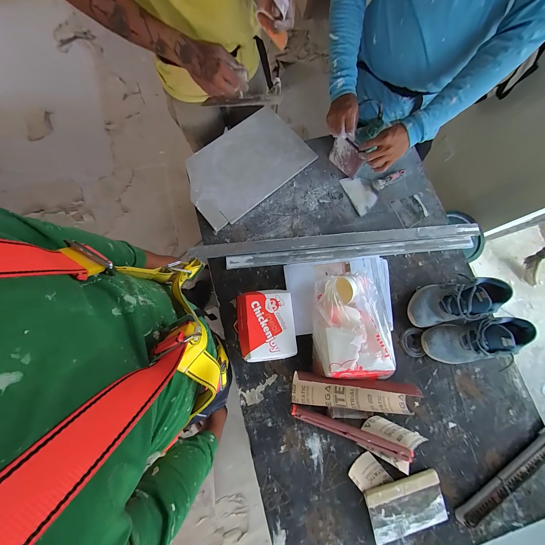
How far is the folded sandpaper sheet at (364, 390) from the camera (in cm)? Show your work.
Opposite edges: (292, 382), (422, 396)
Actual span: about 33.8 cm
Span in the image = sqrt((422 - 292)^2 + (396 - 382)^2) = 131 px
Focal length: about 230 px
Distance from the camera = focal length * actual span / span in the image = 230 * 33.8 / 131 = 59.3 cm
